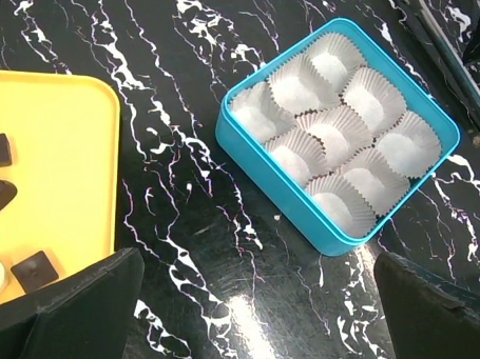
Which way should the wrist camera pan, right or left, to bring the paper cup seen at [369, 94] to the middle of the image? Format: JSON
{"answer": "right"}

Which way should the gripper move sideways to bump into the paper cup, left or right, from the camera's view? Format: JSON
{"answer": "right"}

